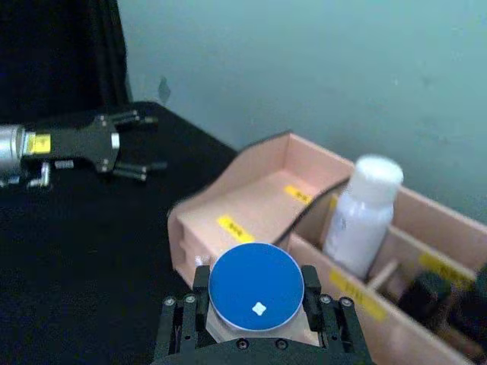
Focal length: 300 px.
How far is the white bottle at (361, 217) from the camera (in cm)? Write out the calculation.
True size ≈ 9.8 cm
Opposite edges: (341, 264), (387, 158)
Apparent size = √((387 − 341)² + (264 − 158)²) = 116 px
Depth = focal length × true size / apparent size = 300 × 9.8 / 116 = 25.3 cm
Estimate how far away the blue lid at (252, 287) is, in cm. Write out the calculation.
True size ≈ 4.5 cm
Opposite edges: (209, 287), (303, 287)
Apparent size = 303 − 209 = 94 px
Depth = focal length × true size / apparent size = 300 × 4.5 / 94 = 14.4 cm
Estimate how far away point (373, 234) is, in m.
0.237
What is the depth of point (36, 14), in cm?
71.8
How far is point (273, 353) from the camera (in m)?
0.098
